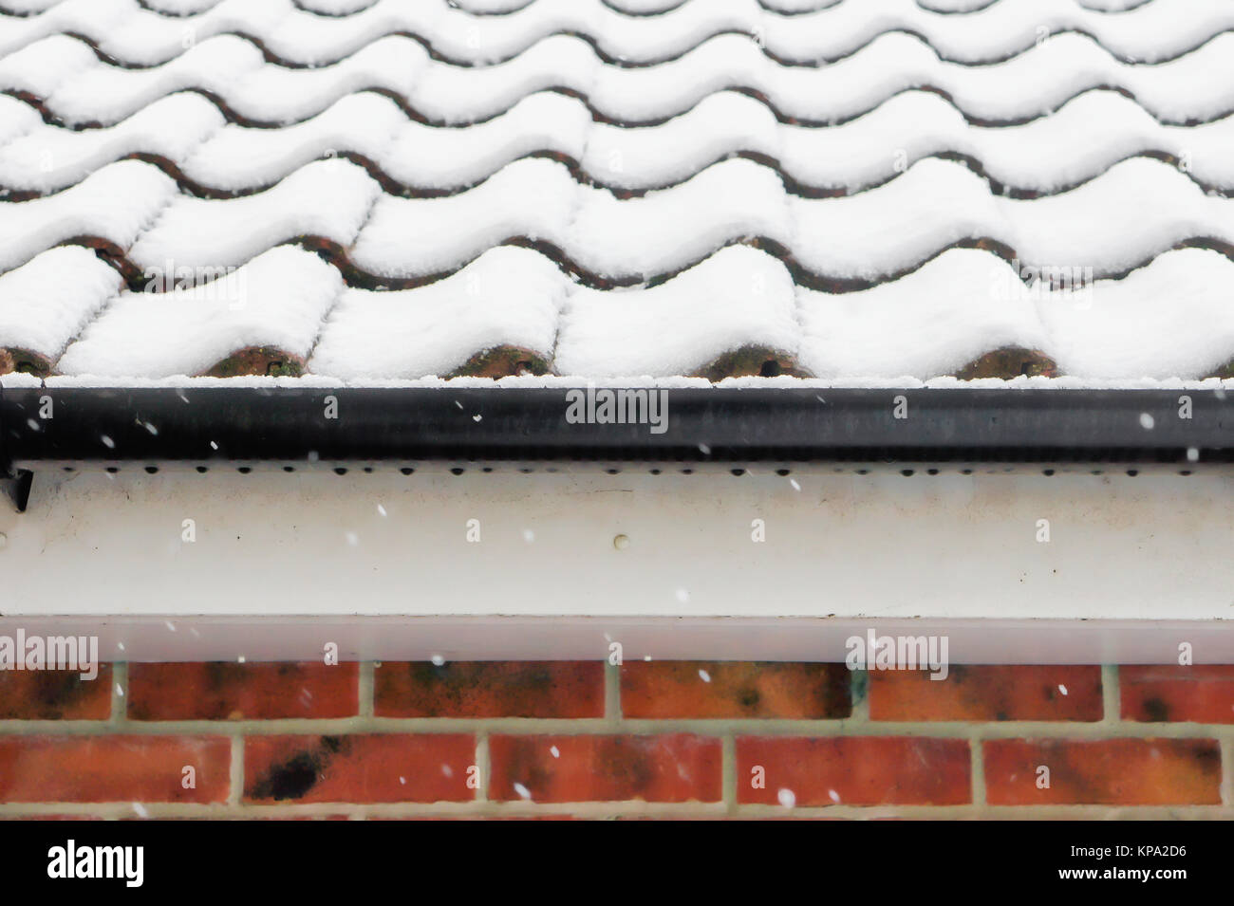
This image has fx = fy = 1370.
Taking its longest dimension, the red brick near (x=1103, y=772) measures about 215mm.
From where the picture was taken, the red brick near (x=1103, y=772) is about 1255mm away.
